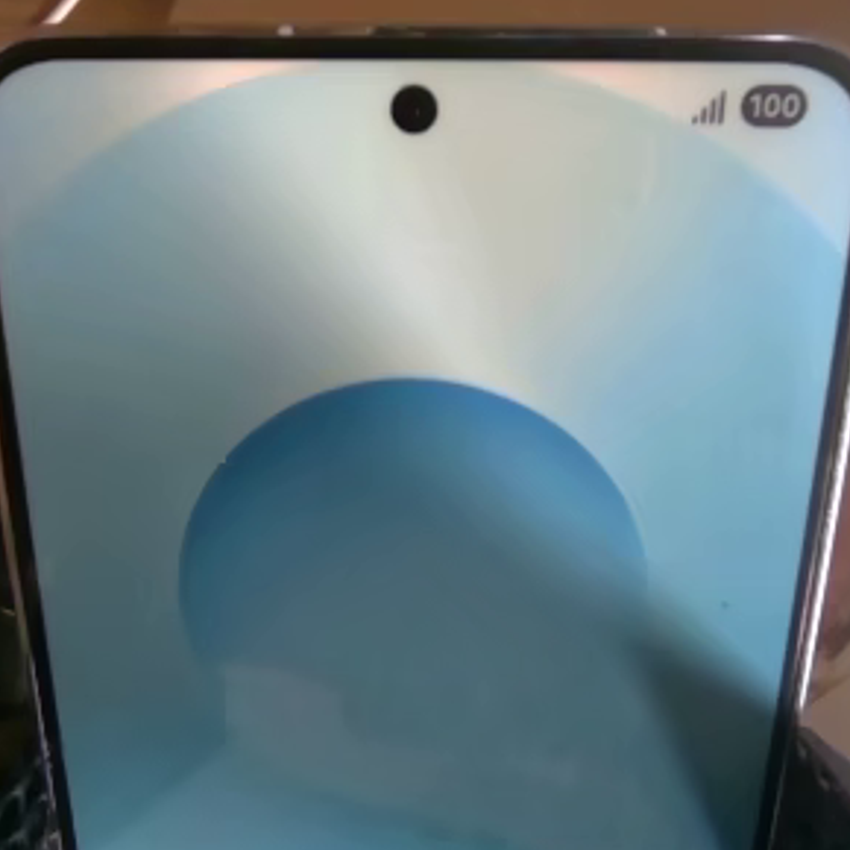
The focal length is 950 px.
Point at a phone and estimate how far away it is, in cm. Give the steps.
Location: (423, 282)
Endpoints: (4, 492), (833, 492)
Apparent span = 833 - 4 = 829 px
True span ≈ 7.2 cm
Depth = focal length × true span / apparent span = 950 × 7.2 / 829 = 8.3 cm
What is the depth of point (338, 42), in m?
0.072
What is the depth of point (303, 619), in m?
0.087
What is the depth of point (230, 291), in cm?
7.8
